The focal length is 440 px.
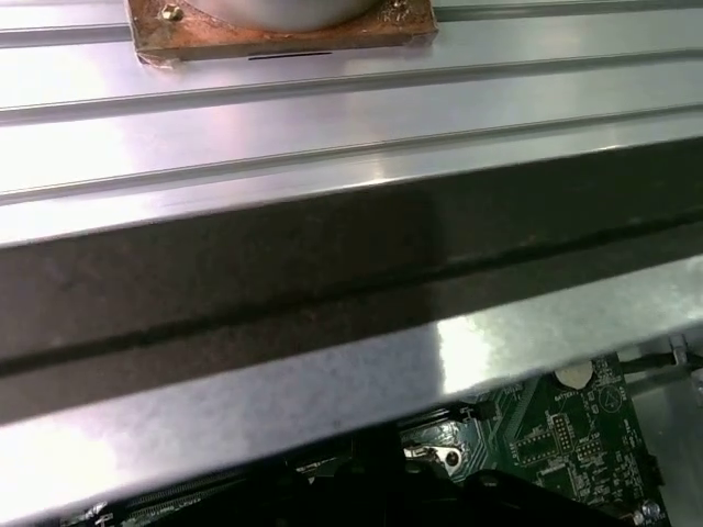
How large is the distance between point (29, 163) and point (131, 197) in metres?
0.046

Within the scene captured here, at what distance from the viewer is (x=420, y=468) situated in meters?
0.112

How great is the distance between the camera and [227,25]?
214 millimetres

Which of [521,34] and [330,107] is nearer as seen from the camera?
[330,107]

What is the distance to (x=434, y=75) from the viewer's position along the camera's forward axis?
0.243m

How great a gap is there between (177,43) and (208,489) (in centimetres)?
19.7

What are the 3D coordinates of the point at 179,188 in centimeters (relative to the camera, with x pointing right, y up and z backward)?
(-8.0, 3.7, -20.4)

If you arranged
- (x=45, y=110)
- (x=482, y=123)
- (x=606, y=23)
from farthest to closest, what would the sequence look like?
1. (x=606, y=23)
2. (x=482, y=123)
3. (x=45, y=110)

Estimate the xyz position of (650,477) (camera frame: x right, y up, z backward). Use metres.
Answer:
(0.139, -0.096, -0.199)

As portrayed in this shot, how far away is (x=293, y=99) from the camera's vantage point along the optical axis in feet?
0.735

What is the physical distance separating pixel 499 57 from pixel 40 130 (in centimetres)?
24.4

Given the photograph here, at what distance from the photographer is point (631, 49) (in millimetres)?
275

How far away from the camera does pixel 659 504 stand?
0.197 metres

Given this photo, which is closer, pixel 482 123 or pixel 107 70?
pixel 107 70

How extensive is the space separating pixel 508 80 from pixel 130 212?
217mm

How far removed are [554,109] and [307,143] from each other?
0.150 meters

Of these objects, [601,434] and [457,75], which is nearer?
[601,434]

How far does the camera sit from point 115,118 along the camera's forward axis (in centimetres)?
20.4

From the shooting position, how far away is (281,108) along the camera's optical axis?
22.2cm

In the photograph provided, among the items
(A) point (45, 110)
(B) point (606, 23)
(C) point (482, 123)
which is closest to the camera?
(A) point (45, 110)

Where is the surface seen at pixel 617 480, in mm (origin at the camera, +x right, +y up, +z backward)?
(123, -97, -197)

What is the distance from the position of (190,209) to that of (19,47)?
109 millimetres

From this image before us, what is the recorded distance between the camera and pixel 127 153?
20.2 cm
